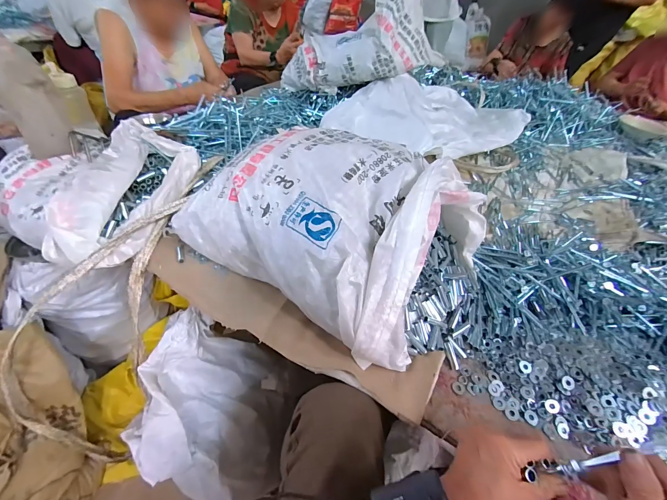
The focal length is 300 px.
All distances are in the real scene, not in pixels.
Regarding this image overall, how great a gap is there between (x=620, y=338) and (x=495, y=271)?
212mm

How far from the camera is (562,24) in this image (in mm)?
1601

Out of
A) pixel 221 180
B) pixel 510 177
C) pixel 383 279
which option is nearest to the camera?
pixel 383 279

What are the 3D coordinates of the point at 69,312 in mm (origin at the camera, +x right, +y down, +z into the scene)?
(-613, 144, 704)

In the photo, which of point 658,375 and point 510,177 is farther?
point 510,177

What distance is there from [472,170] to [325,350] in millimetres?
848

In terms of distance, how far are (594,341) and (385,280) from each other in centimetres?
37.1

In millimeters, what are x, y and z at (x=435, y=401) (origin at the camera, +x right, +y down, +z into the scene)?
(150, 223, 447)

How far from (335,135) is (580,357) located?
1.835 ft

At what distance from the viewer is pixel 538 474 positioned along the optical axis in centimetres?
30.8

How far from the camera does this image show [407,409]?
425 millimetres

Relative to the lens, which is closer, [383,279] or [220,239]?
[383,279]

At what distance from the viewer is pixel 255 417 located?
0.645m

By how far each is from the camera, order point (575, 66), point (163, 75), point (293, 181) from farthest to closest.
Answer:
point (575, 66) > point (163, 75) > point (293, 181)

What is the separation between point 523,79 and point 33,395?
188.0 cm

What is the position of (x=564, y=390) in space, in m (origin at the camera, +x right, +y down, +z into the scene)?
(0.345, 0.209, 0.453)

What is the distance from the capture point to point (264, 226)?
0.484 meters

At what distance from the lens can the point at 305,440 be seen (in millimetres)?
398

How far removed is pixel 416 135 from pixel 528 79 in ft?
2.738

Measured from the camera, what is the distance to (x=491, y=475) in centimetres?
30.1

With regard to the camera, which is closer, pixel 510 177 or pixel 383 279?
pixel 383 279

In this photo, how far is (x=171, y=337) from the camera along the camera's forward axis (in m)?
0.584

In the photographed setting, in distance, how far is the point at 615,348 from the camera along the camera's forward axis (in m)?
0.486
